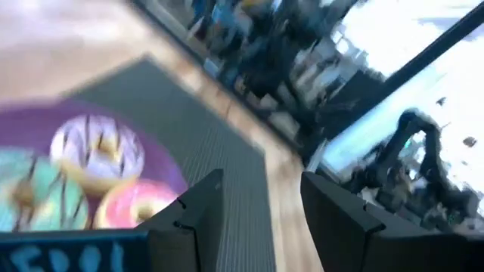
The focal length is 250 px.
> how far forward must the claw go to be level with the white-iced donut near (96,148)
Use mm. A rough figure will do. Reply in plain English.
The remaining forward travel before the fingers are even with the white-iced donut near (96,148) is 81 millimeters.
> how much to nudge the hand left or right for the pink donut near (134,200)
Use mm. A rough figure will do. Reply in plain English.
With respect to the gripper tips, the lateral displacement of the pink donut near (134,200) is 95 millimeters left.
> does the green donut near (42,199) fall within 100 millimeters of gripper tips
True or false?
false
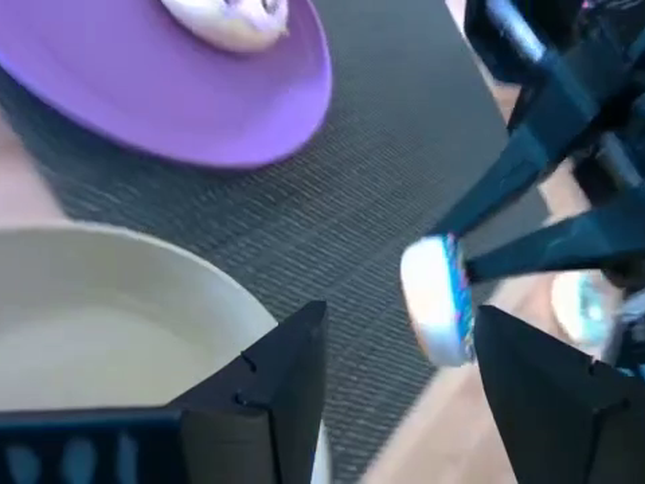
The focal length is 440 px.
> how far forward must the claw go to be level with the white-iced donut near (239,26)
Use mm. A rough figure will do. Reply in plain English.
The remaining forward travel before the fingers are even with the white-iced donut near (239,26) is 164 millimeters.
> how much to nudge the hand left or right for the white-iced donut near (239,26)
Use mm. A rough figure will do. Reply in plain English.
With respect to the gripper tips, the lateral displacement of the white-iced donut near (239,26) is 80 millimeters left.
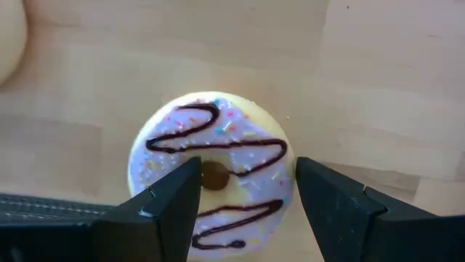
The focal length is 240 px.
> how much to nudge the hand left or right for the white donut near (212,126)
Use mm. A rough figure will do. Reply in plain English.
With respect to the gripper tips, the lateral displacement of the white donut near (212,126) is 18 millimeters left.
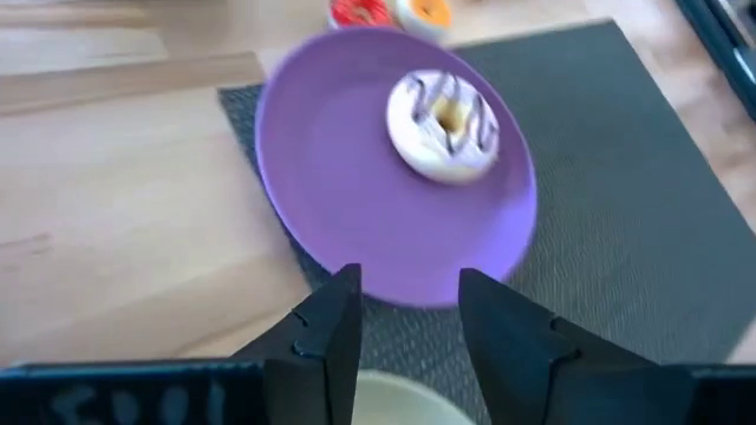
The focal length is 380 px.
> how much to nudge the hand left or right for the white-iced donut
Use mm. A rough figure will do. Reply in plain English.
With respect to the gripper tips, the lateral displacement of the white-iced donut is 28 millimeters right.
